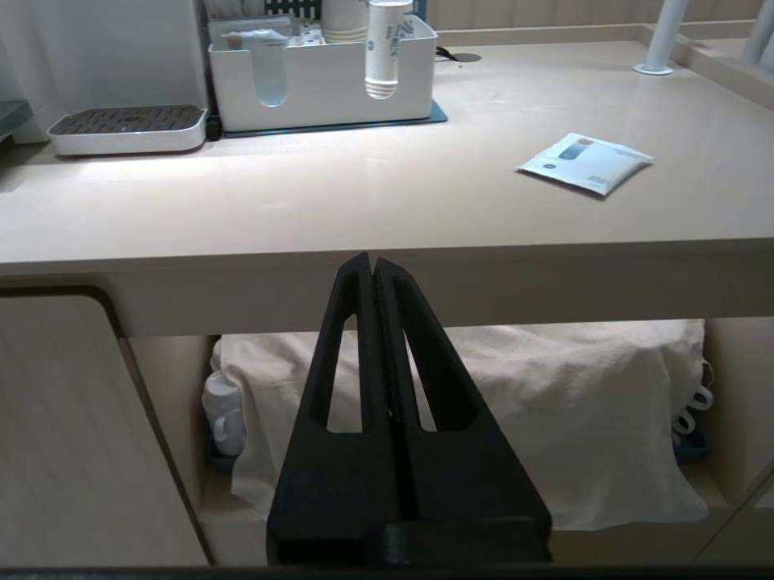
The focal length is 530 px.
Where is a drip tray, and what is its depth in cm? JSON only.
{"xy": [127, 130], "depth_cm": 64.0}
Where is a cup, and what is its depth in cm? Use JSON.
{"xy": [378, 45], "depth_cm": 64.2}
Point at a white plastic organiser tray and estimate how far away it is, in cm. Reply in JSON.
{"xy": [328, 99], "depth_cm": 66.7}
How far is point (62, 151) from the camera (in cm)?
64.1
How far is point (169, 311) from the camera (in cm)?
51.3
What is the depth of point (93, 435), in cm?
62.5
